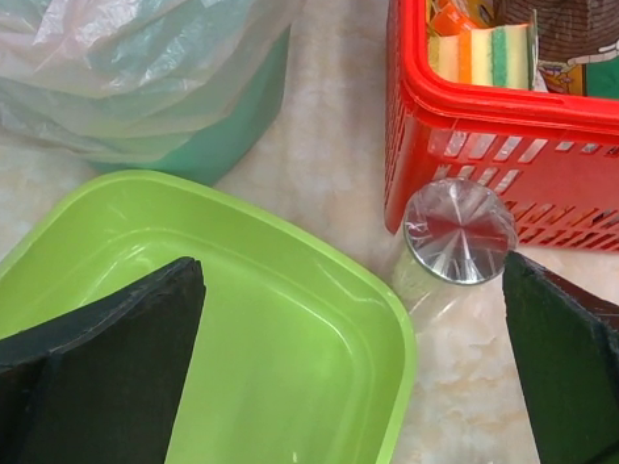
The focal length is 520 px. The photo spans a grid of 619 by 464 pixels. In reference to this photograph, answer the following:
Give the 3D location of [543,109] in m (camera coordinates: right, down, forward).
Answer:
(0.108, -0.057, 0.227)

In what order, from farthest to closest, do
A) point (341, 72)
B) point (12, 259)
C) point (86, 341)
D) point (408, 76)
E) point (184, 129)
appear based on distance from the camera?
1. point (341, 72)
2. point (12, 259)
3. point (184, 129)
4. point (408, 76)
5. point (86, 341)

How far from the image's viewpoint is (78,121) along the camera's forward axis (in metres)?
0.278

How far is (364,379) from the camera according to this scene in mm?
398

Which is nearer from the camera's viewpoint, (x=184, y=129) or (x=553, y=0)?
(x=184, y=129)

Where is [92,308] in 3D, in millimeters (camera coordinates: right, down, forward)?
(-43, 15, 107)

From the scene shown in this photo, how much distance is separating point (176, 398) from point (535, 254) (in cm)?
40.7

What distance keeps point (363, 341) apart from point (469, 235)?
0.146 meters

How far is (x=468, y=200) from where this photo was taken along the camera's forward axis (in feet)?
0.998

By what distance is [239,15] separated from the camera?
0.829 ft

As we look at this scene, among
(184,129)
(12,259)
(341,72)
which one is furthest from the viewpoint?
(341,72)

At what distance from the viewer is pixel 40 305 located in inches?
15.29

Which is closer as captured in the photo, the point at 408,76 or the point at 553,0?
the point at 408,76

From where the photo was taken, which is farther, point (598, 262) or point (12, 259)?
point (598, 262)

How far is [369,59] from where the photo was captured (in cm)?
54.1

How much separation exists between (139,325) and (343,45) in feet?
1.624

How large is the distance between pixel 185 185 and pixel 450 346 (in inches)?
9.75

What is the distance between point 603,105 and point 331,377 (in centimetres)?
27.6

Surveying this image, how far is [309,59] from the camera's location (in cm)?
53.6

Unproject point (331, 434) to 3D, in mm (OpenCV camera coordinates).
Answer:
(17, 150, 389)

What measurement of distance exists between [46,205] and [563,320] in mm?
452

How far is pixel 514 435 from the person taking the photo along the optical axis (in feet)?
1.313

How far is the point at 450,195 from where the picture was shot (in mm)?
305
